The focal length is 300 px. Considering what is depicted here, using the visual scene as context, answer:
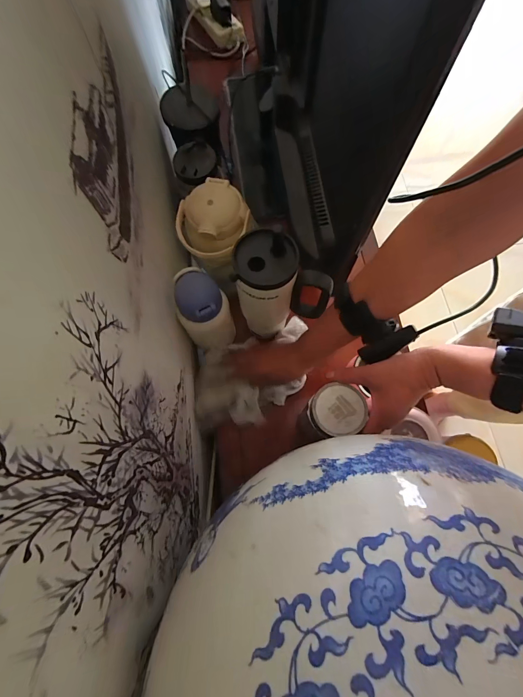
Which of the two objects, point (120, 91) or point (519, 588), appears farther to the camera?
point (120, 91)

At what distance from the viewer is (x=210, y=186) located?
41.8 centimetres

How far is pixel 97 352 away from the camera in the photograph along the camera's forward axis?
223mm

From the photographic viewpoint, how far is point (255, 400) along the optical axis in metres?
0.502

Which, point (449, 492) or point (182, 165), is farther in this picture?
point (182, 165)

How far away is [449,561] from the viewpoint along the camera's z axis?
13.9 cm

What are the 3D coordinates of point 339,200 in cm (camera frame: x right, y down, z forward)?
(14.3, -27.1, 55.1)

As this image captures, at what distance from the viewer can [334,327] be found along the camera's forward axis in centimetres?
39.3

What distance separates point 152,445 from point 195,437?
181mm

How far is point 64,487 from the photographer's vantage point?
0.170m

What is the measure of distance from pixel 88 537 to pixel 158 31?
1.125 metres

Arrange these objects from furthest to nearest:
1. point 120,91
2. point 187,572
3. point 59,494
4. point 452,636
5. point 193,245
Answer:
1. point 193,245
2. point 120,91
3. point 187,572
4. point 59,494
5. point 452,636

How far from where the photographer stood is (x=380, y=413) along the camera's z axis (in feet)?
1.082

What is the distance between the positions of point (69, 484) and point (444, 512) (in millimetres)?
208

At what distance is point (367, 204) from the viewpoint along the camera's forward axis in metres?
0.543

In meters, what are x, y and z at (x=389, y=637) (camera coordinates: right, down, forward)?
(0.054, 0.121, 0.125)

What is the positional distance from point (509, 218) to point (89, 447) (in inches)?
14.16

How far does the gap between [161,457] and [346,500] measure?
224 millimetres

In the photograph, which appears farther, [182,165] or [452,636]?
[182,165]

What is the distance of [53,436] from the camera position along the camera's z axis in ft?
0.547

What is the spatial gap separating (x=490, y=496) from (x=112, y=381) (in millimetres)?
262

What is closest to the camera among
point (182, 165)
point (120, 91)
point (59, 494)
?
point (59, 494)

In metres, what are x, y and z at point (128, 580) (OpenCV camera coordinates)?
(-0.100, 0.174, 0.226)
